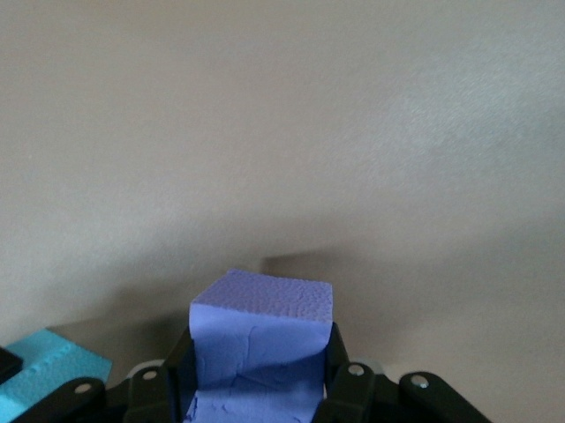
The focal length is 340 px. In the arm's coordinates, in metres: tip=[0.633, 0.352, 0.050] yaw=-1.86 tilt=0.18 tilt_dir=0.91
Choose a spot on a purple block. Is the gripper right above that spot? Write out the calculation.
Purple block: pixel (258, 339)
Going straight down, the gripper lands at: (261, 337)
Offset right in the image ≈ 0.008 m
Offset up in the image ≈ 0.015 m
Image right, in the arm's axes = (cos(yaw), sin(yaw)) = (cos(-1.86), sin(-1.86)) = (-0.285, -0.958)
Image up, in the arm's axes = (-sin(yaw), cos(yaw)) = (0.958, -0.285)
Move = offset right × image right + offset up × image up = 0.008 × (-0.285, -0.958) + 0.015 × (0.958, -0.285) = (0.012, -0.012) m
New position = tip + move = (0.633, 0.352) + (0.012, -0.012) = (0.645, 0.340) m
Distance to move = √(0.012² + (-0.012)²) = 0.017 m
Lined up (within 0.02 m)? 0.017 < 0.02, so yes
